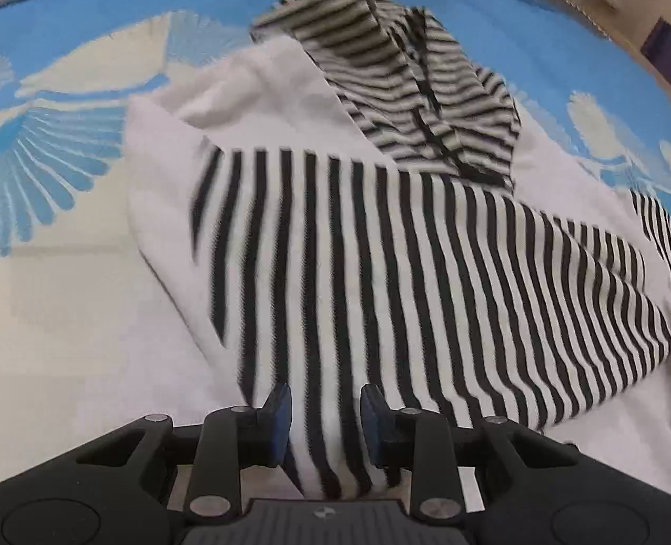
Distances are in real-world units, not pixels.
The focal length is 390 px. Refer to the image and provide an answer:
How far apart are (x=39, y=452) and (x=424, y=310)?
221 millimetres

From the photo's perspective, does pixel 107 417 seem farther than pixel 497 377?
No

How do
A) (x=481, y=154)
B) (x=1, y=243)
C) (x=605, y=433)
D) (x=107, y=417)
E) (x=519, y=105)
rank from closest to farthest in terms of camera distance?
1. (x=107, y=417)
2. (x=1, y=243)
3. (x=605, y=433)
4. (x=481, y=154)
5. (x=519, y=105)

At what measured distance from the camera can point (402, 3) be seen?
0.482 m

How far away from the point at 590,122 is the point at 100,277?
59.3 centimetres

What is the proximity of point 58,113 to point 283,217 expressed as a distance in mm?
213

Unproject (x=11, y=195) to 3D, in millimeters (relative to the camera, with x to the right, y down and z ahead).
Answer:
(-219, -57, 195)

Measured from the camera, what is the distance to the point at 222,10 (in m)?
0.359

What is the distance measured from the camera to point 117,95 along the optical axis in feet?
0.841

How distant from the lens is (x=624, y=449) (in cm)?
20.0

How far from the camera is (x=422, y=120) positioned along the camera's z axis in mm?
297

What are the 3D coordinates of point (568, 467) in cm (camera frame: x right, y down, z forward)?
(4.8, 3.9, 6.3)

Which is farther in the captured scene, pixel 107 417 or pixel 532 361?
pixel 532 361

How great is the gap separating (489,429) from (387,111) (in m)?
0.277

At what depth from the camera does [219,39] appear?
324 millimetres

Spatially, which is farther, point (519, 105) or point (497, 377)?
point (519, 105)

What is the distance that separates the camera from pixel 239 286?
0.195 m

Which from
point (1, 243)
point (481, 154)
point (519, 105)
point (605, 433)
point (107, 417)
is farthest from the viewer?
point (519, 105)

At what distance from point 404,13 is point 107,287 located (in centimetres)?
40.4

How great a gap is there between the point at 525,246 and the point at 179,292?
0.224 m

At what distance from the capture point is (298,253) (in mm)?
213

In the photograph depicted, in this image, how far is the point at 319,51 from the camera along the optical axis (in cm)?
32.7

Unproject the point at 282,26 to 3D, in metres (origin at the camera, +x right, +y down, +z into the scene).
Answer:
(-0.051, -0.245, 0.331)
